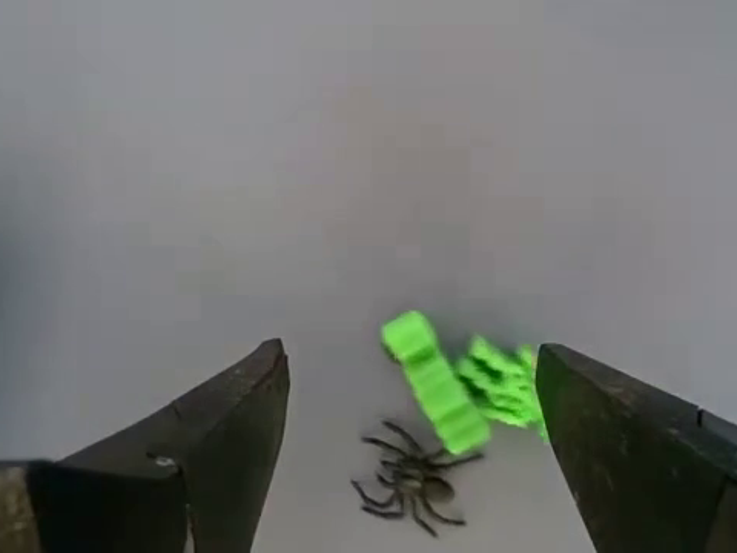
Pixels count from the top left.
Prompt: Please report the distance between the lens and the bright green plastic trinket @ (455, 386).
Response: Approximately 4.6 inches.

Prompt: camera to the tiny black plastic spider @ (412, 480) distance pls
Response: Close to 5.1 inches.

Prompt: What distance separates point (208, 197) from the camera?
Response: Maybe 4.9 inches.

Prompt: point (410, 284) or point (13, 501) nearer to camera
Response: Point (13, 501).

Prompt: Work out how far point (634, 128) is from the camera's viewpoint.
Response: 4.8 inches.

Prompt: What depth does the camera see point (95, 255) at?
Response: The camera is 5.0 inches from point (95, 255).

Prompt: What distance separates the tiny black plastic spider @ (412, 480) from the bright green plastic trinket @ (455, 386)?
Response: Estimated: 1.3 inches.

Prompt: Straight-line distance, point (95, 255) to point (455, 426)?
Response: Looks like 4.0 inches.

